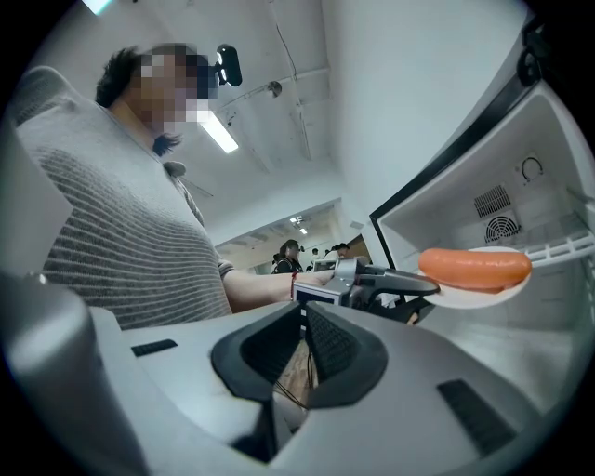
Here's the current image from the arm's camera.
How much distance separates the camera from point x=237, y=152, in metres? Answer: 2.19 m.
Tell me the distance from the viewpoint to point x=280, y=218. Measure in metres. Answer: 2.74 m.
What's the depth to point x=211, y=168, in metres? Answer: 2.33 m.
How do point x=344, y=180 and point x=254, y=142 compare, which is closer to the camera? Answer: Point x=254, y=142.
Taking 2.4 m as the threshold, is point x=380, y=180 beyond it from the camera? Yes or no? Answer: No.
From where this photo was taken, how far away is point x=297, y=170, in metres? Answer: 2.79 m.
